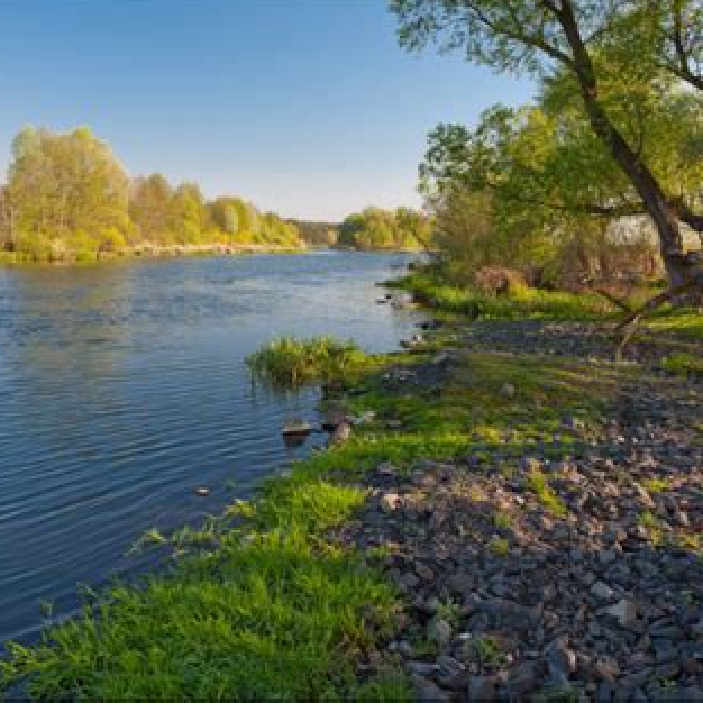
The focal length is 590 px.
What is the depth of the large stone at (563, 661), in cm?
398.8
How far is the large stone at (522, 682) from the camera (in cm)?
383.1
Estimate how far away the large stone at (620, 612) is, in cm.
446.9
